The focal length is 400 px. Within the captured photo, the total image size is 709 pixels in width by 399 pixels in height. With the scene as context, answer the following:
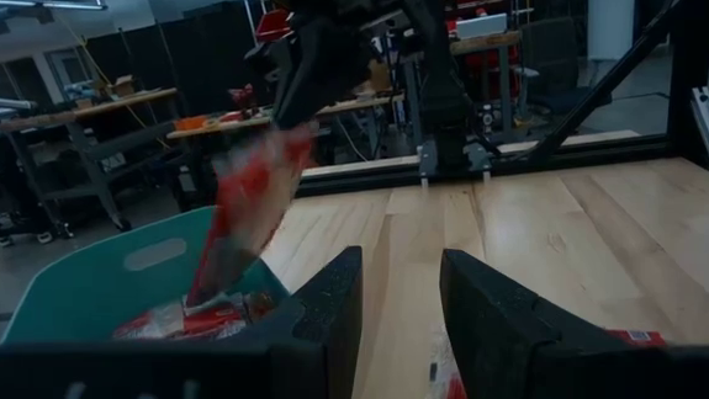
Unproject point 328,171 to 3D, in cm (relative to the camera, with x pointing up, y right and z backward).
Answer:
(6.0, -5.5, -86.7)

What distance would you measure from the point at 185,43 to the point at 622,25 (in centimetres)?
430.9

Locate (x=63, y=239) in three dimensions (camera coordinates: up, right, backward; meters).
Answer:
(-0.364, -2.640, -3.704)

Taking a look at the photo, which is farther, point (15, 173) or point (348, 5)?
point (15, 173)

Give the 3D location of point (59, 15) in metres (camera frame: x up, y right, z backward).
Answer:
(2.105, -3.360, -4.647)

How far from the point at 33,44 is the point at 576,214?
6006 millimetres

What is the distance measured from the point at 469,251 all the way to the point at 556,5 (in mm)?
4243

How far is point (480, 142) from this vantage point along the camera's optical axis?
28.03 inches

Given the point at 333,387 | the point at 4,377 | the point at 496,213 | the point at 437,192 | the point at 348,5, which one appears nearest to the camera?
the point at 4,377

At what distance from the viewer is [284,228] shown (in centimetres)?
66.5

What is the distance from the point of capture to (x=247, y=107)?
3432 millimetres

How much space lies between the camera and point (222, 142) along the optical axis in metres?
3.419

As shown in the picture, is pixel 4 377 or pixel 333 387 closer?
pixel 4 377

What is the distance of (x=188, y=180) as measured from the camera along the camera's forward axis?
3.350 m

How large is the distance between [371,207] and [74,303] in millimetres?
428

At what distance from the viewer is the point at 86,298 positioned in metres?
0.366

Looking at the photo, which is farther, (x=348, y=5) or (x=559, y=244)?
(x=559, y=244)

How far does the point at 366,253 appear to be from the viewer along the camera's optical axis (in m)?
0.534

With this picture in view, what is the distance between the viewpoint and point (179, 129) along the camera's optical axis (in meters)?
3.413

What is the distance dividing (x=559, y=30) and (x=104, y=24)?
15.884ft

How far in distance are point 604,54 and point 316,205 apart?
423.7 cm

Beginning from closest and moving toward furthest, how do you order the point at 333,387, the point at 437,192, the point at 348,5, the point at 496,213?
the point at 333,387, the point at 348,5, the point at 496,213, the point at 437,192

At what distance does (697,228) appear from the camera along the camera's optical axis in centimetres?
42.9
